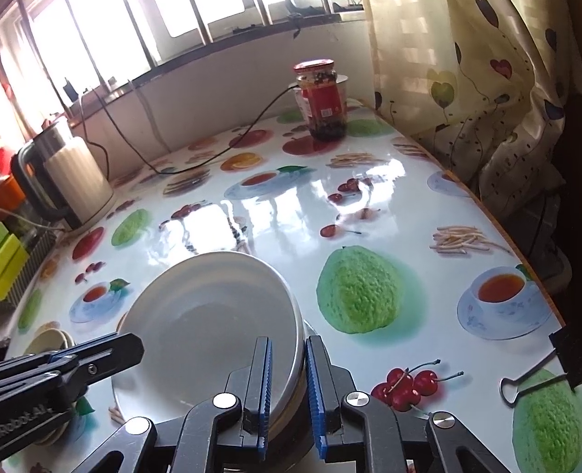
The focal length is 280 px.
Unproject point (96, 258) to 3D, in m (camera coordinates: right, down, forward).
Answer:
(-0.316, 0.026, 0.381)

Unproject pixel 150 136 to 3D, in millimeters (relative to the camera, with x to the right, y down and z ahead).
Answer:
(-350, -263, 622)

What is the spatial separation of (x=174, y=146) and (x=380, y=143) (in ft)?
1.648

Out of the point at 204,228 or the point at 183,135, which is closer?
the point at 204,228

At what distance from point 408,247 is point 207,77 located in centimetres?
57.4

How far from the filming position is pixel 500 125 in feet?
1.330

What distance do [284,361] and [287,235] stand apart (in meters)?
0.191

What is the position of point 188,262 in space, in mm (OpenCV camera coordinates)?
(-60, 14, 158)

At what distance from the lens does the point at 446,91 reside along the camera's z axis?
40.2 cm

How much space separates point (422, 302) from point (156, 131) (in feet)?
2.237

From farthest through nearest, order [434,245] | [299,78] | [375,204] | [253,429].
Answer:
[299,78] > [375,204] > [434,245] > [253,429]

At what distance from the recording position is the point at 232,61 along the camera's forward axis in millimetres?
545

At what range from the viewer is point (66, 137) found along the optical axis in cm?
41.5

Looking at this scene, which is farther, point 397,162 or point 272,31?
point 272,31

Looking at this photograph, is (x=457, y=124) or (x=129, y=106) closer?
(x=457, y=124)

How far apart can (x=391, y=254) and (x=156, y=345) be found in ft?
0.670

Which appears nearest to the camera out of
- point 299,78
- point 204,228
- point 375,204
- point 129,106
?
point 375,204

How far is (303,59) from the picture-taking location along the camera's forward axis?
0.554m

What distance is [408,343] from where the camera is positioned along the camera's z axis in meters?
0.180

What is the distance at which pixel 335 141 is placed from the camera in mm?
450

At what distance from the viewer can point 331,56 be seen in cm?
55.3

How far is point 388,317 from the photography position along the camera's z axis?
0.201 meters

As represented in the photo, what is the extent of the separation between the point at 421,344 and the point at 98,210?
0.598 m
